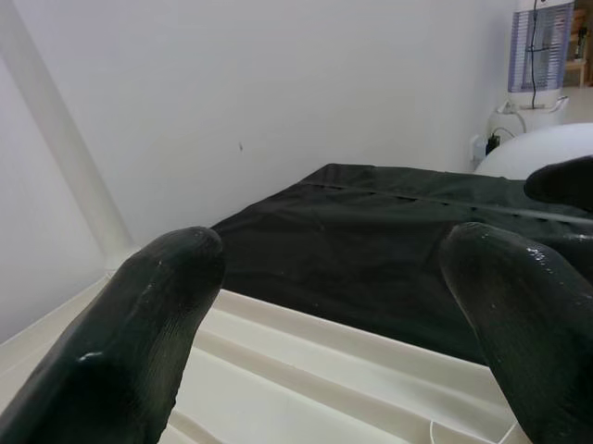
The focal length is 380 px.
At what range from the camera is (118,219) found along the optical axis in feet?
1.502

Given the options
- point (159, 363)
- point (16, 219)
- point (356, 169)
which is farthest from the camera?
point (356, 169)

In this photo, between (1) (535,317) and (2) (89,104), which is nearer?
(1) (535,317)

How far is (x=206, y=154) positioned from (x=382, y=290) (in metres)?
0.325

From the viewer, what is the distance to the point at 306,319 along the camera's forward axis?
339 millimetres

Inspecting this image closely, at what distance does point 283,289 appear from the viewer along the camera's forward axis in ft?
1.320

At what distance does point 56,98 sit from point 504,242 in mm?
459

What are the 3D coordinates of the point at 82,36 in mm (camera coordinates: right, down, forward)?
(-240, -199, 401)

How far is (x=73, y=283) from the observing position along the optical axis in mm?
440

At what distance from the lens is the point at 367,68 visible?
0.797m

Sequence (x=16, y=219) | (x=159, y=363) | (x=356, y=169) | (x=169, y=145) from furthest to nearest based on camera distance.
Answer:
(x=356, y=169), (x=169, y=145), (x=16, y=219), (x=159, y=363)

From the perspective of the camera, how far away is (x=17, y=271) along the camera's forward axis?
15.67 inches

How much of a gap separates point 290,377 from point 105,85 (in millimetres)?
382

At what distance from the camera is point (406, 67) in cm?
89.6

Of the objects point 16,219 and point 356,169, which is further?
point 356,169

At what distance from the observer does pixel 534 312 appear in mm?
66

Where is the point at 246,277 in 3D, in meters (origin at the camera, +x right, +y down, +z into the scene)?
(-0.065, 0.069, 0.435)

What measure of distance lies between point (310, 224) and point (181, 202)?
0.187m

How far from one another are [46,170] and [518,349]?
18.31 inches

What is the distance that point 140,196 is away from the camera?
48.0 centimetres

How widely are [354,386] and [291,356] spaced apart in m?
0.061

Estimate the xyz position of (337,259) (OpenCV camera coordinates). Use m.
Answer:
(0.042, 0.048, 0.440)
